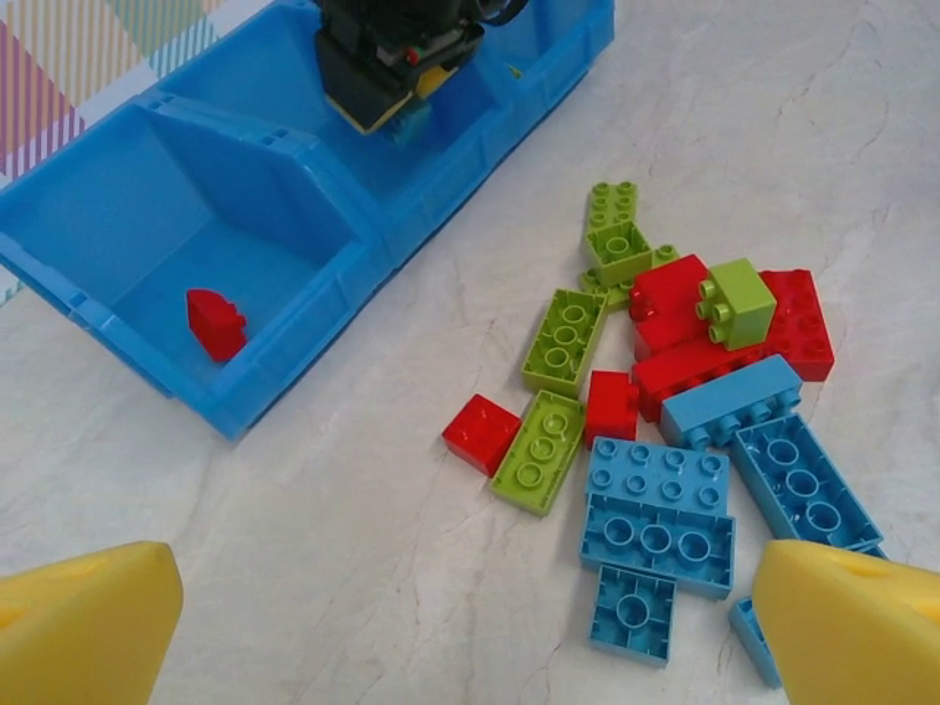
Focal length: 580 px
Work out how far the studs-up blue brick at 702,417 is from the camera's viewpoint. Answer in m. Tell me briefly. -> Roughly 0.272 metres from the viewpoint.
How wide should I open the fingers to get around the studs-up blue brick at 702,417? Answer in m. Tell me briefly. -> Just about 0.025 metres.
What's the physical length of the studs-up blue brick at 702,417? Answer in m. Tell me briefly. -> About 0.069 metres.
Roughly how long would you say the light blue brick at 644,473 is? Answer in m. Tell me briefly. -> It comes to about 0.062 metres.
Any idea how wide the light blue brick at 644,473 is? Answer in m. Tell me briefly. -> 0.028 metres or so.
